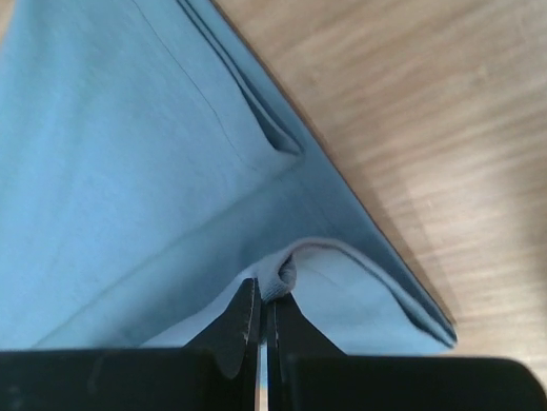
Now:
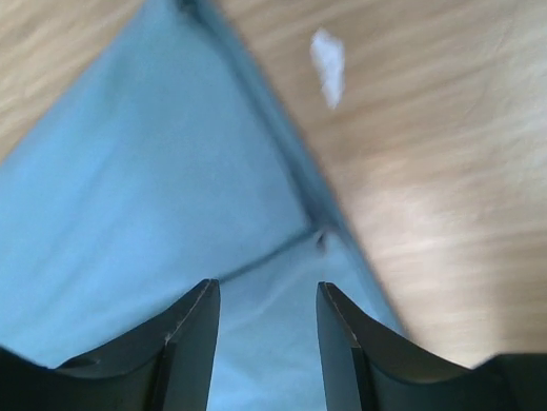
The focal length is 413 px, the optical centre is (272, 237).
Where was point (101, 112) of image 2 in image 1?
[36, 46]
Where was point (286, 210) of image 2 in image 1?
[246, 127]
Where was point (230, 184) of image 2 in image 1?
[182, 107]
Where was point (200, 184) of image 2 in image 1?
[151, 114]
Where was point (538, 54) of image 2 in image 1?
out of view
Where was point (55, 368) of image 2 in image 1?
on the gripper
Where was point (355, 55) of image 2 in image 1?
out of view
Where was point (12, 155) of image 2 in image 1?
out of view
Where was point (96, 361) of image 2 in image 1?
on the gripper
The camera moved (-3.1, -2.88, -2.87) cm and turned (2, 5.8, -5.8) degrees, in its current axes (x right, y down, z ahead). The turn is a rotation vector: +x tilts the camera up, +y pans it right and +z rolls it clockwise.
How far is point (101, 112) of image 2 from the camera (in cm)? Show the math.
In image 1: (36, 46)
Lens distortion: small
With the camera's turn undone = (36, 46) rotated by (-2, -5.8, 5.8) degrees = (3, 26)
Disparity in x = 3 − 101 = -98 px
Pixels from centre = 3 − 272 = -269 px
Depth = (focal length × move right − pixels from centre × move ahead) ÷ disparity = (413 × (-3.1) − (-269) × (-2.87)) ÷ (-98) = (-1280.3 − 772.03) ÷ (-98) = -2052.33 ÷ (-98) = 20.9 cm
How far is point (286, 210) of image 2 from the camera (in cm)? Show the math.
In image 1: (246, 127)
Lens distortion: small
With the camera's turn undone = (246, 127) rotated by (-2, -5.8, 5.8) degrees = (215, 137)
Disparity in y = 137 − 210 = -73 px
Pixels from centre = 137 − 237 = -100 px
Depth = (focal length × move down − pixels from centre × move ahead) ÷ disparity = (413 × (-2.88) − (-100) × (-2.87)) ÷ (-73) = (-1189.44 − 287) ÷ (-73) = -1476.44 ÷ (-73) = 20.2 cm
